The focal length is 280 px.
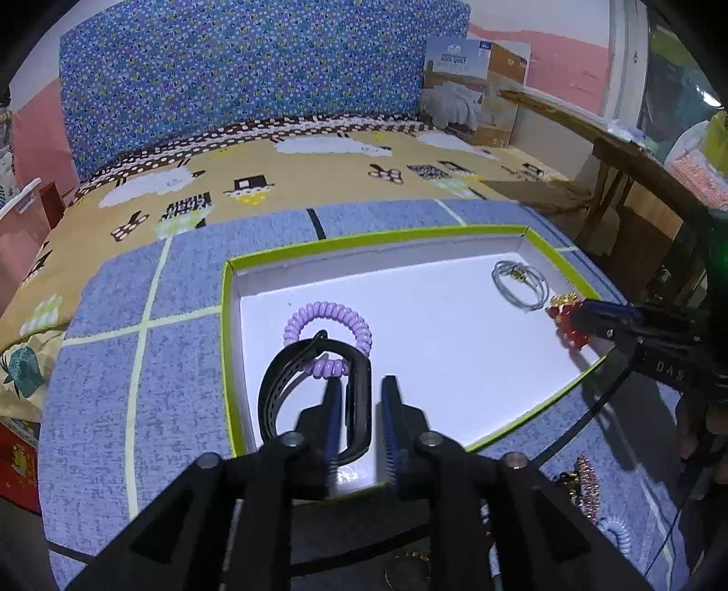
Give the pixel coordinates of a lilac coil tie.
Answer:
(328, 313)

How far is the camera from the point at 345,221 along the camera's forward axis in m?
0.264

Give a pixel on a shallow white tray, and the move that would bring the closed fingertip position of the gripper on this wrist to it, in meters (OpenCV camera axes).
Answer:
(454, 240), offset (0.080, -0.096, 0.092)

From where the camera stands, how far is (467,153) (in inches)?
33.04

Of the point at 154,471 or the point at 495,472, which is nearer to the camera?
the point at 495,472

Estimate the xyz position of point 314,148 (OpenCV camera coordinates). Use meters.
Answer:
(-0.132, -0.474, 0.701)

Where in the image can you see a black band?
[273, 387]

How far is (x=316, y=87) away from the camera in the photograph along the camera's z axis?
907 millimetres

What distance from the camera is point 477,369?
161mm

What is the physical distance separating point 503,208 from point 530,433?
31.5cm

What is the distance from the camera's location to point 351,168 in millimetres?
583

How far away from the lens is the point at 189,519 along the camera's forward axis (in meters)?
0.043

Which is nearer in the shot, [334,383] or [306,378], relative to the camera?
[334,383]

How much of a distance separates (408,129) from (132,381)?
1271 millimetres

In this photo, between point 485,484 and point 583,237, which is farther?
point 583,237

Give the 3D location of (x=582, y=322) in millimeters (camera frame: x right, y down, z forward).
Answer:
(162, 7, 157)

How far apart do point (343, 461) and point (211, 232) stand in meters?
0.244

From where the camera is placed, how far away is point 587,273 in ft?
0.834

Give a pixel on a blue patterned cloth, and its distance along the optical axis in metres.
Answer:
(137, 364), 0.142 metres

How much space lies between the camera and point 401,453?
0.242ft

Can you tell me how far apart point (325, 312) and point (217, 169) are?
626mm
